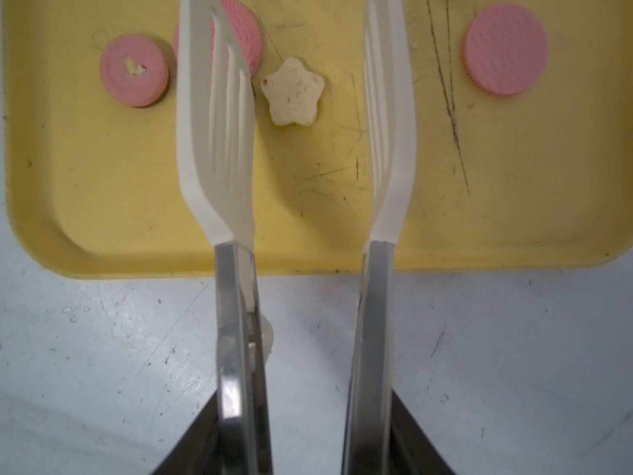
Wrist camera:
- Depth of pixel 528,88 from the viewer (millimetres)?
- 144 mm
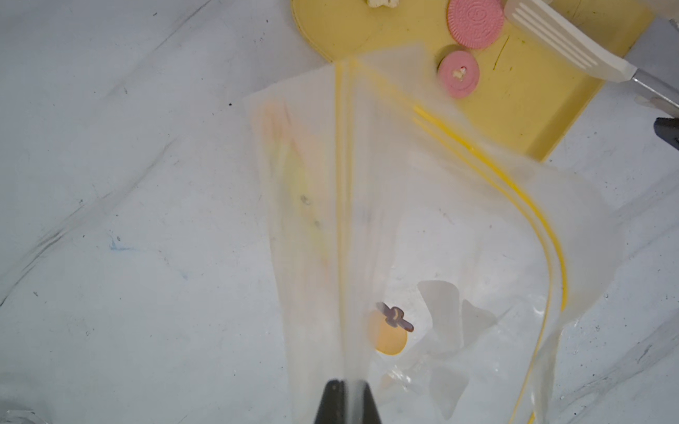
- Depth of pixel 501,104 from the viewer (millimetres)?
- 266 mm
